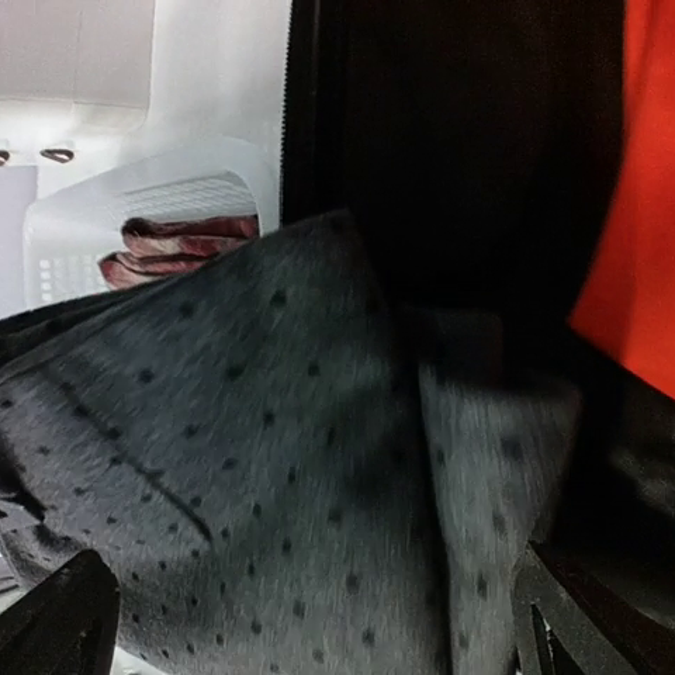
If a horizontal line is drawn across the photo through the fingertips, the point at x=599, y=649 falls below it.
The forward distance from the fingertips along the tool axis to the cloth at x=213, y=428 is 1.3 inches.
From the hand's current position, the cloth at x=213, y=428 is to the left.
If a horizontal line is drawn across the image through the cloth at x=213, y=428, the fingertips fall below it.
